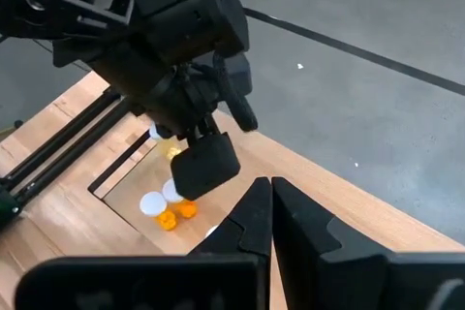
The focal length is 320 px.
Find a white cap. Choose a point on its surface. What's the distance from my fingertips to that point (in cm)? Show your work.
Where the fingertips would meet: at (275, 189), depth ≈ 10.9 cm
White cap: at (153, 204), depth ≈ 32.8 cm
Ahead = object depth − fingertip depth = 32.8 − 10.9 = 21.9 cm
Right of the fingertips ≈ -10.6 cm
Down from the fingertips ≈ 5.4 cm
Distance = √(ahead² + right² + down²) = √(21.9² + (-10.6)² + 5.4²) = 24.9 cm
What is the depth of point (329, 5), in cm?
218.6
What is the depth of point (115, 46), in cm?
23.6
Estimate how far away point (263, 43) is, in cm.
204.8
